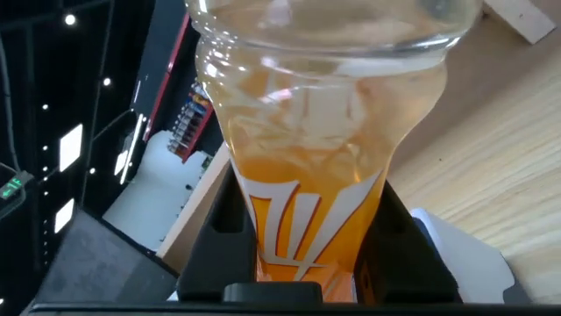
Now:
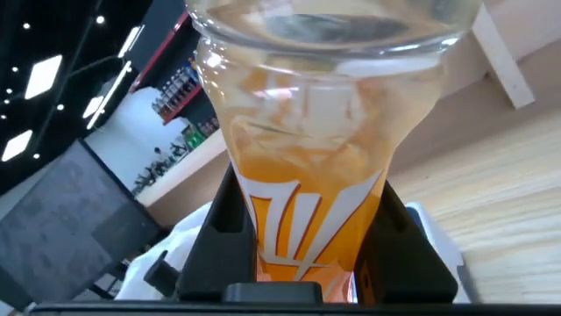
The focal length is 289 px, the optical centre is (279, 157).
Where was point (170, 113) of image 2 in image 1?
[186, 150]
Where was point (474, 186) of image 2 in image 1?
[502, 160]
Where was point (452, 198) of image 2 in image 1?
[477, 182]
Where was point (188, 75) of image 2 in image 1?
[193, 110]
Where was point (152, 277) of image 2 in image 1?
out of view
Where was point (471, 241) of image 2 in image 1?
[516, 242]
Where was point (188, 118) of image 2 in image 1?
[205, 150]
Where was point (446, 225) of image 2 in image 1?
[477, 221]
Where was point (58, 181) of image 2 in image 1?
[72, 252]
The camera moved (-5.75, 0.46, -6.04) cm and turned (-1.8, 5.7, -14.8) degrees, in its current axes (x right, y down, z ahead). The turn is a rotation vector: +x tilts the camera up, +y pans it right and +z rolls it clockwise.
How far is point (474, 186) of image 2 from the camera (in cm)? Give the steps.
Same point in image 1: (502, 160)
Lens distortion: small
With the camera's turn undone = (502, 160) rotated by (1.8, -5.7, 14.8) degrees = (453, 201)
Parallax in x = 453 − 474 = -21 px
Pixels from centre = 453 − 279 = 174 px
Depth = (focal length × move right − pixels from centre × move ahead) / parallax = (289 × (-5.75) − 174 × (-6.04)) / (-21) = (-1661.75 − (-1050.96)) / (-21) = -610.79 / (-21) = 29.1 cm
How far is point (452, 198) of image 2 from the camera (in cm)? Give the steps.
Same point in image 1: (477, 182)
Lens distortion: small
With the camera's turn undone = (477, 182) rotated by (1.8, -5.7, 14.8) degrees = (426, 215)
Parallax in x = 426 − 452 = -26 px
Pixels from centre = 426 − 279 = 147 px
Depth = (focal length × move right − pixels from centre × move ahead) / parallax = (289 × (-5.75) − 147 × (-6.04)) / (-26) = (-1661.75 − (-887.88)) / (-26) = -773.87 / (-26) = 29.8 cm
